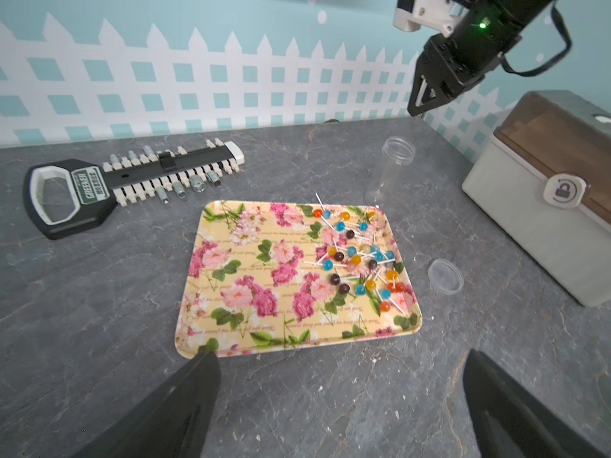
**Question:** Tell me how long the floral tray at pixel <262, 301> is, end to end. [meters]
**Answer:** 0.297 m

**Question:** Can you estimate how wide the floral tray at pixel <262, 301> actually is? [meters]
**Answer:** 0.210 m

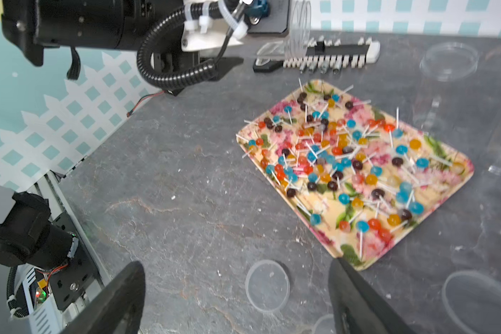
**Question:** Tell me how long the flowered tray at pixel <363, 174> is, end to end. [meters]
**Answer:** 0.305 m

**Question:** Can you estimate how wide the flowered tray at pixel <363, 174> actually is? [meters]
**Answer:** 0.215 m

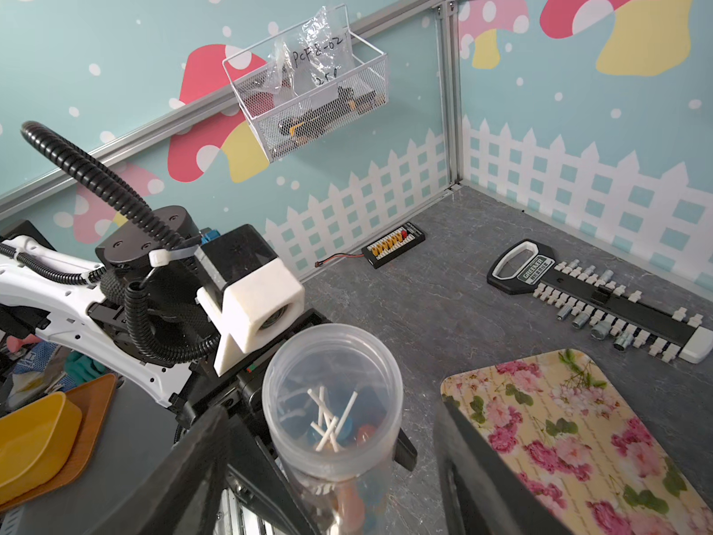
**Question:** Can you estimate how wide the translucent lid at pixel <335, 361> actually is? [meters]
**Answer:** 0.053 m

